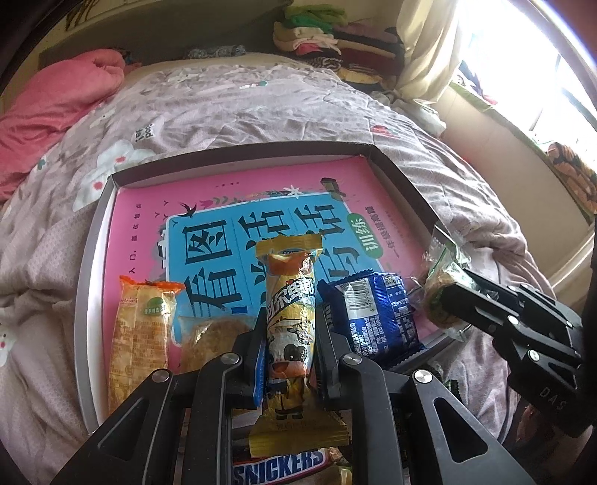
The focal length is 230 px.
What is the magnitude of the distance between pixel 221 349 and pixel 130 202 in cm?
17.2

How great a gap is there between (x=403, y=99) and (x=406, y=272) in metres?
1.508

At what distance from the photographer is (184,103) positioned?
1.160ft

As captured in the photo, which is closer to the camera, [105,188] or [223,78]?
[105,188]

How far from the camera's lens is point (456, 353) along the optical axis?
14.5 cm

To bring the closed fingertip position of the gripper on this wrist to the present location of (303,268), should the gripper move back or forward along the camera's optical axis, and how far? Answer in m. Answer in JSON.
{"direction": "back", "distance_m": 0.019}

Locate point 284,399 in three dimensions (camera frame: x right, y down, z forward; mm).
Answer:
(-4, 57, 79)

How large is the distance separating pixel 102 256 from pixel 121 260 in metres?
0.019

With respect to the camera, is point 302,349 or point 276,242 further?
point 276,242

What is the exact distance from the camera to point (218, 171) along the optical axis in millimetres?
215

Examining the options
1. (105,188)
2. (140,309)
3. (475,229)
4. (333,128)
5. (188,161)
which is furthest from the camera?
(333,128)

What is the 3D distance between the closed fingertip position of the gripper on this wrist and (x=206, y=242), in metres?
0.092

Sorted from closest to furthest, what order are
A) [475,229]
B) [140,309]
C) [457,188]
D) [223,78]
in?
1. [140,309]
2. [475,229]
3. [457,188]
4. [223,78]

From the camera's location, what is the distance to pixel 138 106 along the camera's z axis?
1.108 ft

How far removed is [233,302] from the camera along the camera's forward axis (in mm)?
149

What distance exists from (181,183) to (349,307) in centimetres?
19.2

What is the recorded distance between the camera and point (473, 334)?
6.22 inches

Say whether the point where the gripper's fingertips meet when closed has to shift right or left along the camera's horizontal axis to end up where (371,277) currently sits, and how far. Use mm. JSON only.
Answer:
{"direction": "right", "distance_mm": 52}

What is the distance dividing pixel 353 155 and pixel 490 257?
0.762 ft

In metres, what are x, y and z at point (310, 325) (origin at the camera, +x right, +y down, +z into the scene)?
(0.007, 0.030, 0.095)

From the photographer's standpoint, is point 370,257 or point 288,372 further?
point 370,257

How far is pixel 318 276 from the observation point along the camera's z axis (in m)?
0.168

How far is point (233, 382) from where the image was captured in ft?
0.234

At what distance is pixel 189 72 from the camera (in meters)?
0.524

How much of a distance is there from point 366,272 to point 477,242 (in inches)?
8.50

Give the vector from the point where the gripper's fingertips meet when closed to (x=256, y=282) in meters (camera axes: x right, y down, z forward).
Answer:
(-0.026, -0.016, 0.029)

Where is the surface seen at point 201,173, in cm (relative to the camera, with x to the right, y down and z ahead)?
(-9.4, -8.3, 21.0)
